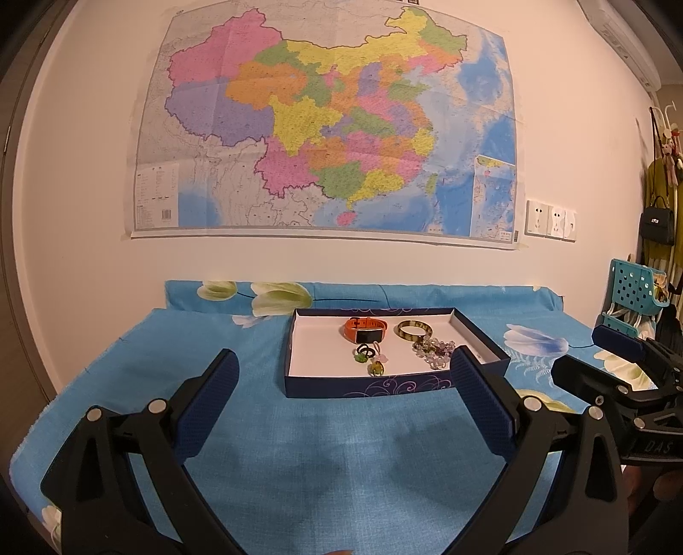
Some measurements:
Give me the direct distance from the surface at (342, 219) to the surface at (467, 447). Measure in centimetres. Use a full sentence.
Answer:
The Euclidean distance from the surface at (342, 219) to the surface at (467, 447) measures 43.1 cm.
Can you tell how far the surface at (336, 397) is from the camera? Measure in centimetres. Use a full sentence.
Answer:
From where the picture was taken, the surface at (336, 397) is about 27.4 cm away.
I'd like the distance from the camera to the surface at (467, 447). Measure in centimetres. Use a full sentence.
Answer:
The range from the camera to the surface at (467, 447) is 19.7 cm.
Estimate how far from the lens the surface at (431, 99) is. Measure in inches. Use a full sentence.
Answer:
The surface at (431, 99) sits 17.5 in from the camera.
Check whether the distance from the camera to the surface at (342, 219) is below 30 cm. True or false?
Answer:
False.
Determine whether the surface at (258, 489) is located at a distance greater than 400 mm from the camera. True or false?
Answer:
False.
